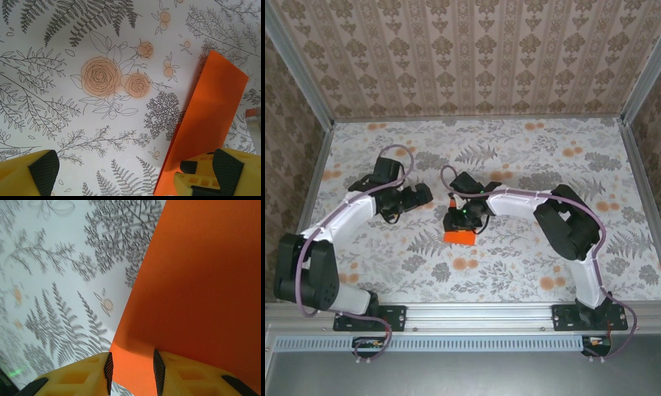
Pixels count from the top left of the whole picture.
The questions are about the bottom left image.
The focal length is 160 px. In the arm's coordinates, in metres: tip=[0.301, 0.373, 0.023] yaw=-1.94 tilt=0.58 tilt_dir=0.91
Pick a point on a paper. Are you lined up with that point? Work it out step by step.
Paper: at (204, 281)
Where the gripper would land: (139, 352)
Gap right in the image ≈ 0.032 m
Gap up in the image ≈ 0.047 m
Image right, in the arm's axes = (cos(yaw), sin(yaw)) = (cos(-1.94), sin(-1.94)) = (-0.361, -0.933)
Image up, in the arm's axes = (-sin(yaw), cos(yaw)) = (0.933, -0.361)
Move = gap right * image right + gap up * image up = 0.032 * (-0.361, -0.933) + 0.047 * (0.933, -0.361) = (0.032, -0.047) m
Goal = tip + move = (0.301, 0.373) + (0.032, -0.047) = (0.333, 0.326) m
Length of the move = sqrt(0.032^2 + (-0.047)^2) = 0.057 m
Lined up (within 0.02 m)? 0.057 >= 0.02, so no
